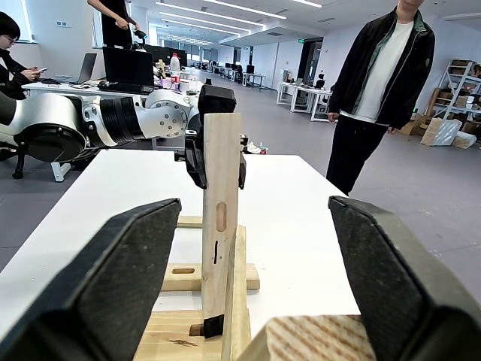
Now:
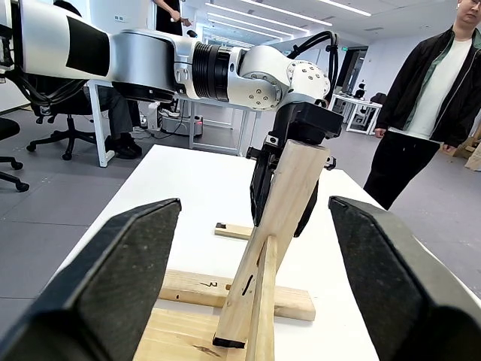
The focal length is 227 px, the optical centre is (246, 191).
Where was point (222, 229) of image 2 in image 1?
hidden
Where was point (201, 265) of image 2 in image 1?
hidden
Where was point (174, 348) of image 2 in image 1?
hidden
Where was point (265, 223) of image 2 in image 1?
moved
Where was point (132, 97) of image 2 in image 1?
moved
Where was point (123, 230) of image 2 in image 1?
on the gripper
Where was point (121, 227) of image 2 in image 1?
on the gripper
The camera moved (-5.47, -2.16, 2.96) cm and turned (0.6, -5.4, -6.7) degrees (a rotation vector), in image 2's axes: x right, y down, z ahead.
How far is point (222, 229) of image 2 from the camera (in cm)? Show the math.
Match in image 1: hidden, so can't triangulate
Estimated depth ≈ 42.9 cm
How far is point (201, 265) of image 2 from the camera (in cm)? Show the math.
Match in image 1: hidden, so can't triangulate
Estimated depth ≈ 35.8 cm
